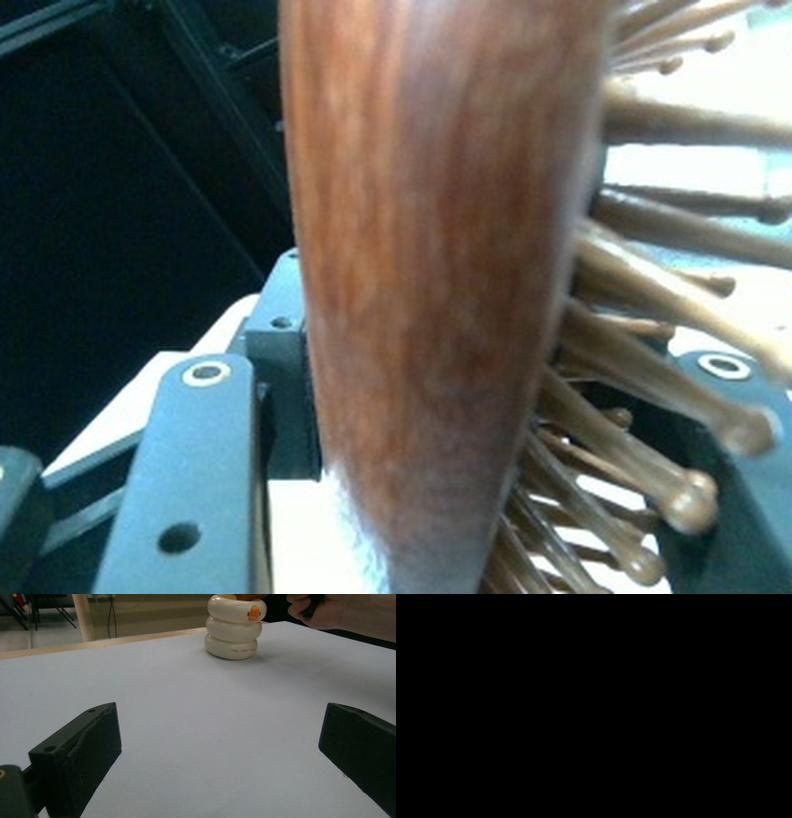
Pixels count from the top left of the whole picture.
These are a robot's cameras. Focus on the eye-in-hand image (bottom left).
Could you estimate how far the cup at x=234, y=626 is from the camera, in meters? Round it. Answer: 0.34 m.
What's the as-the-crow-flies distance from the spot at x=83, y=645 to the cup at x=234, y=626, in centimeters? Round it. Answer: Best guess: 32 cm.
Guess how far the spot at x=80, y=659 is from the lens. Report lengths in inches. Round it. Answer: About 13 in from the camera.
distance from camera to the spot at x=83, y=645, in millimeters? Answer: I'd estimate 430 mm.
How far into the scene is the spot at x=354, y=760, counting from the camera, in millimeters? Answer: Estimated at 76 mm.
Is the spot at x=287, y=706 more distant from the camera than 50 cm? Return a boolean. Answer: false
